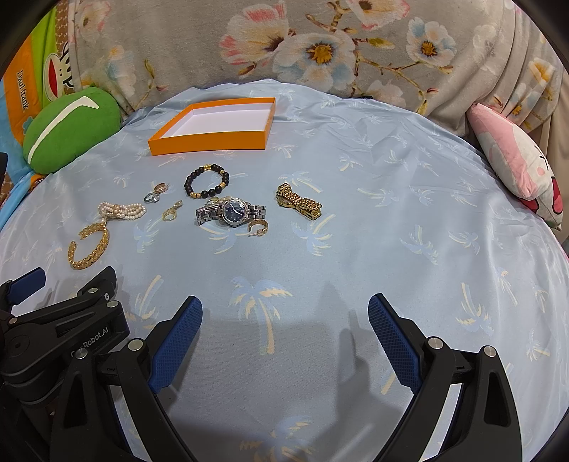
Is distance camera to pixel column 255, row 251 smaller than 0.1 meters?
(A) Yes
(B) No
(B) No

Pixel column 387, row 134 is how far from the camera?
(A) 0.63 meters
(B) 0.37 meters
(B) 0.37 meters

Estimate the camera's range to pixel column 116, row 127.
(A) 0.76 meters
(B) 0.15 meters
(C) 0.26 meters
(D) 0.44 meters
(D) 0.44 meters

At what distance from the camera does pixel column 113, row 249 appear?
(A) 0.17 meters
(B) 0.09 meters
(A) 0.17 meters

